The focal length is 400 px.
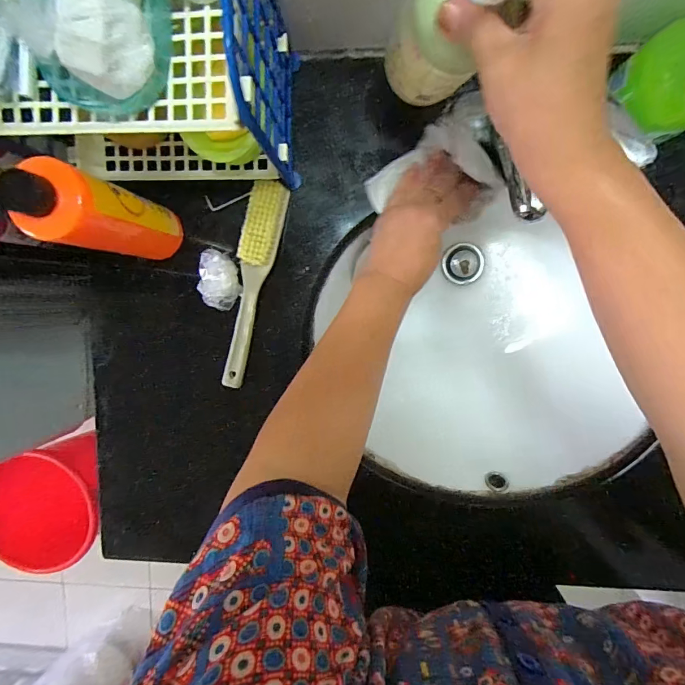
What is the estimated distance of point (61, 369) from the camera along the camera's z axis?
141.9 cm

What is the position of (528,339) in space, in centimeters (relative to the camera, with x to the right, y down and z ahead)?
(27.6, -0.5, 59.1)

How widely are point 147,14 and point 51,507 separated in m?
1.24

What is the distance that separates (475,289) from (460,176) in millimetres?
231

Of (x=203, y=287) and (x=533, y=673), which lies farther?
(x=203, y=287)

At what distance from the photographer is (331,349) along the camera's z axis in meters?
0.36

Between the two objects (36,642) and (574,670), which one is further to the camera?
(36,642)

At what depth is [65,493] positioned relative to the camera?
1.10 meters

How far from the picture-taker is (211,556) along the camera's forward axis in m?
0.22

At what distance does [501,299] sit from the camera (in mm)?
596

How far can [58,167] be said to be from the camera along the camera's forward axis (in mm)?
285

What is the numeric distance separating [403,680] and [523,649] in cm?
8.7

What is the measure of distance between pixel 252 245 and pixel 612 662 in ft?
1.42

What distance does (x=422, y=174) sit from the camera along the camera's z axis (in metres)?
0.41

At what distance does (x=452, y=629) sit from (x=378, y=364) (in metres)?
0.21

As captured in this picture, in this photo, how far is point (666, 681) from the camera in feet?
0.69

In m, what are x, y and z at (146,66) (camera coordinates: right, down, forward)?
(-0.129, -0.181, 0.262)

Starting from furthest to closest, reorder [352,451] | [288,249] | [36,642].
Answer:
[36,642]
[288,249]
[352,451]

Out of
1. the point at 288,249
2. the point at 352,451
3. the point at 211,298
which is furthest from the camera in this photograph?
the point at 288,249

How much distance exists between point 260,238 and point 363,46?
22.5 cm

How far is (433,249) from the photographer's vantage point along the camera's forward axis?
0.39 m

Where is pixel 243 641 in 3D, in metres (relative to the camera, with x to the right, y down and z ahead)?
(-0.046, 0.138, 0.184)

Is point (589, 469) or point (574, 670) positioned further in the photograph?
point (589, 469)
